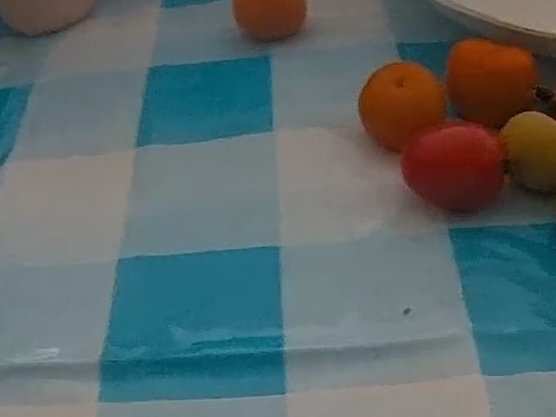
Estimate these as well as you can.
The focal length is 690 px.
Would you say the red cherry tomato seen at [453, 169] is wider than 0.067 metres? Return a boolean.
False

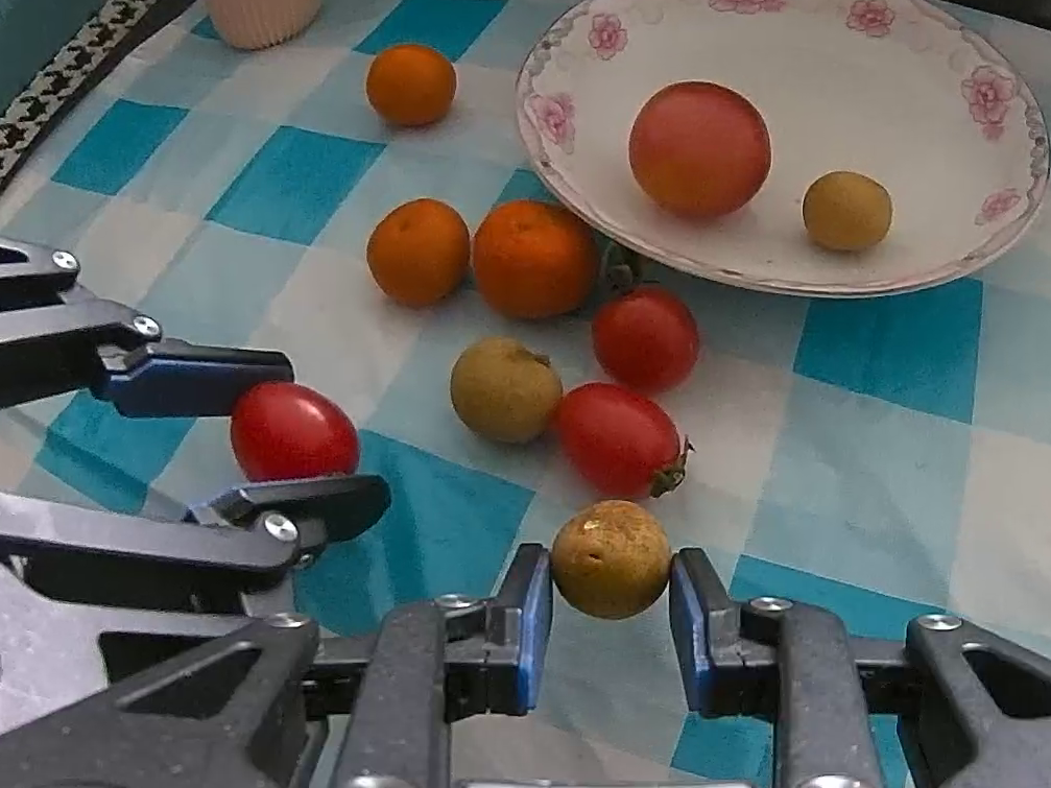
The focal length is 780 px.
Would you say the red fruit seen at [644, 336] is wider than 0.069 metres? Return a boolean.
False

